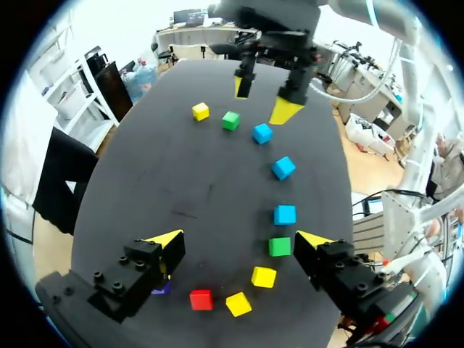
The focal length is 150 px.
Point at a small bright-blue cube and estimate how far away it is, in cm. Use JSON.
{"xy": [284, 213], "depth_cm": 24.8}
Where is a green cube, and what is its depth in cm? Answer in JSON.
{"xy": [279, 246], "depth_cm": 22.3}
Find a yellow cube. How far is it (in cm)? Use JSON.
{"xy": [263, 278], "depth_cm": 19.9}
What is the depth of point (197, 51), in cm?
104.5
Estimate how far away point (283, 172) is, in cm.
28.2
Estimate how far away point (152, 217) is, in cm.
25.3
